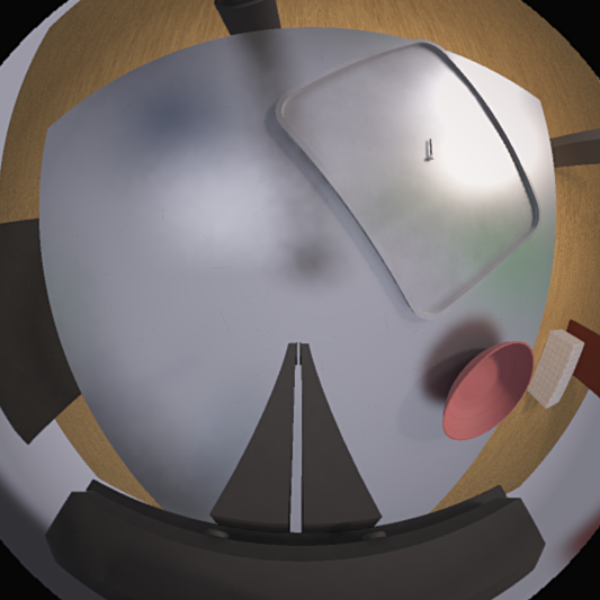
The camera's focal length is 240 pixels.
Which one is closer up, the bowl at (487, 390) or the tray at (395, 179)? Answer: the tray
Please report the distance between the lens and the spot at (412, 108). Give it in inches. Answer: 7.4 in
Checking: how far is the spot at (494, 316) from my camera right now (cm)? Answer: 25.8 cm
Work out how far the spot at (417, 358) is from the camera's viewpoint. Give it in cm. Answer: 28.1 cm
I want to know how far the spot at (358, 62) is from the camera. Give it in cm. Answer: 16.7 cm
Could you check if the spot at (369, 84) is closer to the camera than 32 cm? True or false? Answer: true
